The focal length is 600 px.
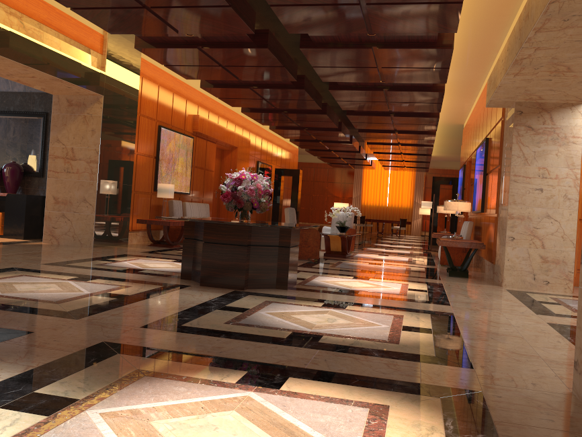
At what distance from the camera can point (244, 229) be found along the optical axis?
6.54 metres

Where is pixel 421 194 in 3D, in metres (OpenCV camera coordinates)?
(7.15, -1.32, 33.02)

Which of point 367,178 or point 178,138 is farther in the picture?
point 367,178

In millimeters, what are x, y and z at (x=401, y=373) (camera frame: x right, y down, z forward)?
(651, 913, 3556)

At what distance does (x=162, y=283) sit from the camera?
6.65 metres

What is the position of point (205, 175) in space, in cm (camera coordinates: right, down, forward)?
(-233, -116, 1607)

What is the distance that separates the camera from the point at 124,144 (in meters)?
11.5

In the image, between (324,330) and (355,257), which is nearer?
(324,330)

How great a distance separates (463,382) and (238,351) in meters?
1.36

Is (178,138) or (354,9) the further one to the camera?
(178,138)

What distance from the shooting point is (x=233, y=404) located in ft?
9.10

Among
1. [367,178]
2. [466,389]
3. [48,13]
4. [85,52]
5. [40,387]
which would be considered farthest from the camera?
[367,178]

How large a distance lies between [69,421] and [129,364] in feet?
2.93

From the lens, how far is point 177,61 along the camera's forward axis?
9909 millimetres

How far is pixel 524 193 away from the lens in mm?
8809

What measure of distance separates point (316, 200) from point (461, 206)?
24.2m

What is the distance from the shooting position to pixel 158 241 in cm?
1209

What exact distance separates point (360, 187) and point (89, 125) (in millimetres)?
24305

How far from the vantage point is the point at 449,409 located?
9.70ft

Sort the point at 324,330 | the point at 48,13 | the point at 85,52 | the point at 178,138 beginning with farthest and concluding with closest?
the point at 178,138
the point at 85,52
the point at 48,13
the point at 324,330

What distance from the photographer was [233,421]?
2.55 metres

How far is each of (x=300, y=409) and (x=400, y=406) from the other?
52 cm

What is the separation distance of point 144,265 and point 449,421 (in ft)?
20.5
